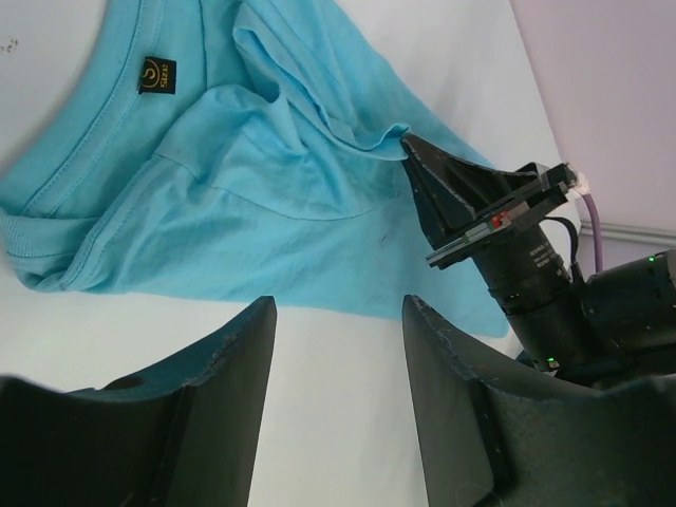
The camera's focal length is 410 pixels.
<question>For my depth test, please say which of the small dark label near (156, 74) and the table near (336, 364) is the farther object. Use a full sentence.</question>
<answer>Given the small dark label near (156, 74) and the table near (336, 364), the farther one from the lens is the table.</answer>
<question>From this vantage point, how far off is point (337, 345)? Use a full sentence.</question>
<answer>Judging by eye, point (337, 345) is 35.3 centimetres from the camera.</answer>
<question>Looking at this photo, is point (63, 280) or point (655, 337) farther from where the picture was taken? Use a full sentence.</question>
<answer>Of point (63, 280) and point (655, 337), the more distant from the viewpoint is point (655, 337).</answer>
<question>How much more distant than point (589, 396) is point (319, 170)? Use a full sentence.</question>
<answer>In this image, point (319, 170) is behind point (589, 396) by roughly 24.2 centimetres.</answer>
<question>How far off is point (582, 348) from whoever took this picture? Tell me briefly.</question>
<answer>Point (582, 348) has a depth from the camera of 29.7 centimetres.</answer>
